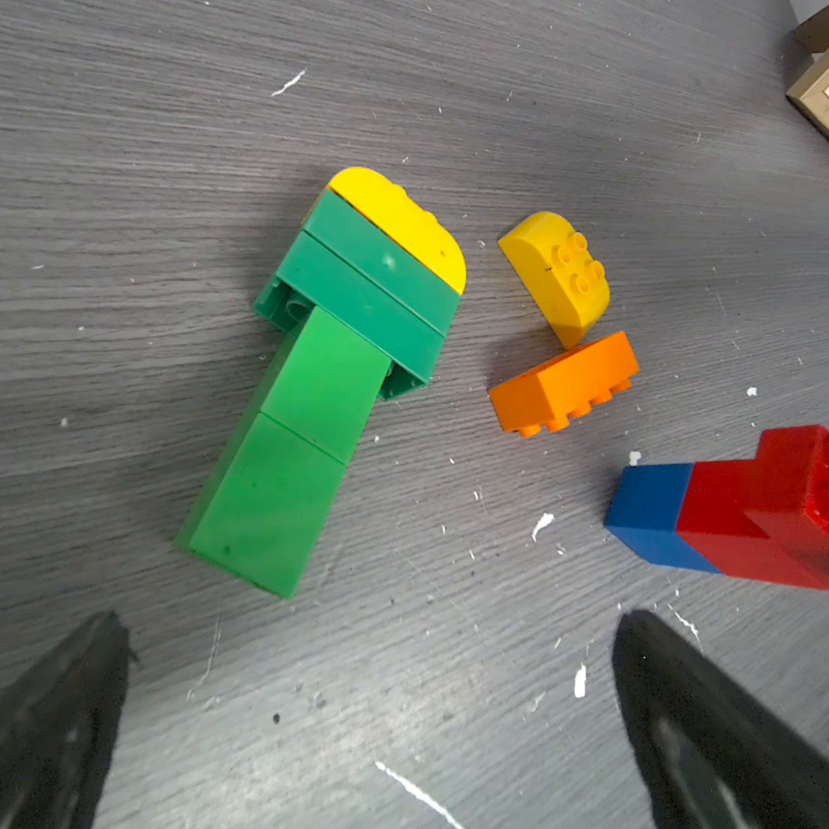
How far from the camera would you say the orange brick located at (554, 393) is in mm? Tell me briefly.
Somewhere near 202 millimeters.
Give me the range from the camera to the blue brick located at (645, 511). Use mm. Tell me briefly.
About 226 millimeters from the camera.
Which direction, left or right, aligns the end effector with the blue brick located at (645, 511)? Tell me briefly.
Looks like right.
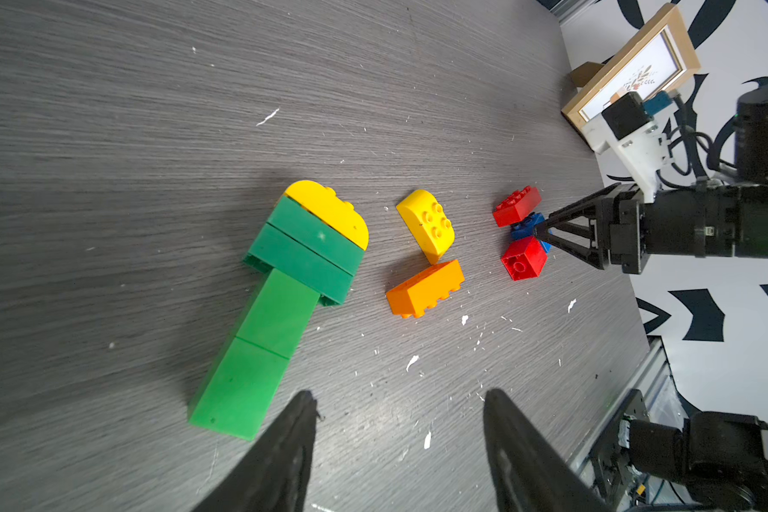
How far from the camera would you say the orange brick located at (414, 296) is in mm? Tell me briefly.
Somewhere near 218 millimeters.
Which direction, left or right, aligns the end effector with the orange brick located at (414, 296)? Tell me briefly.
Looks like right.
